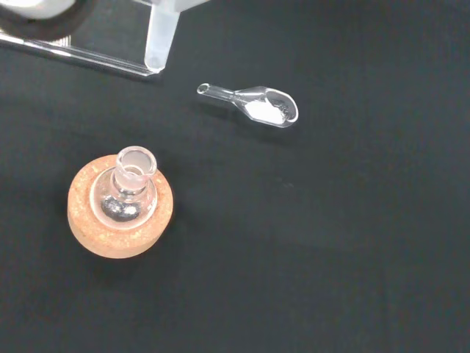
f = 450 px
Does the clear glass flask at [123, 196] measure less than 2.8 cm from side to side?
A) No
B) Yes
A
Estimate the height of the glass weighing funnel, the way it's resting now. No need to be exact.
2 cm.
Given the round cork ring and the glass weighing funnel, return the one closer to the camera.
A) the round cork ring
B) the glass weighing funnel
A
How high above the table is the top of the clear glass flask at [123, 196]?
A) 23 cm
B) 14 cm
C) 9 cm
C
